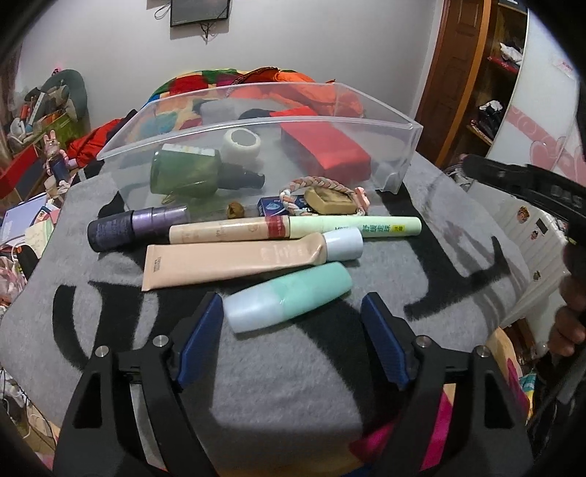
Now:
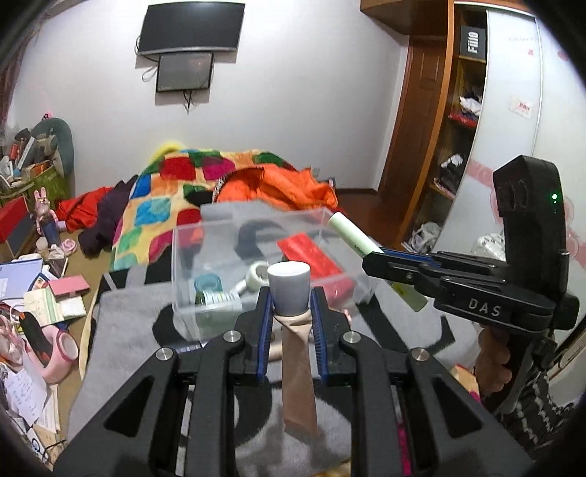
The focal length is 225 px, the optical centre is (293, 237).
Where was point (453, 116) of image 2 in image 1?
[493, 58]
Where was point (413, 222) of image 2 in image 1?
[447, 163]
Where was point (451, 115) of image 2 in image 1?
[491, 58]
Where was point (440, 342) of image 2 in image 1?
[492, 269]
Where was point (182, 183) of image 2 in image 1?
[192, 98]
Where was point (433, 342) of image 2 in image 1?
[482, 267]
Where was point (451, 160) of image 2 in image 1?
[489, 104]
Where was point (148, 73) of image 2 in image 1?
[160, 11]
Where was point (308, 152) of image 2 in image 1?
[338, 82]
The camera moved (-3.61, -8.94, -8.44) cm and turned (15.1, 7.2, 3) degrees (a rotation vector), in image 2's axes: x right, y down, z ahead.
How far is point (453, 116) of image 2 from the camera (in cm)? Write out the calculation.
In image 1: (493, 58)
Lens distortion: too large to triangulate
Depth ≈ 99.8 cm
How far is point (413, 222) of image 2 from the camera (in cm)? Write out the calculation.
In image 1: (447, 163)
Lens distortion: too large to triangulate
Depth ≈ 148.2 cm
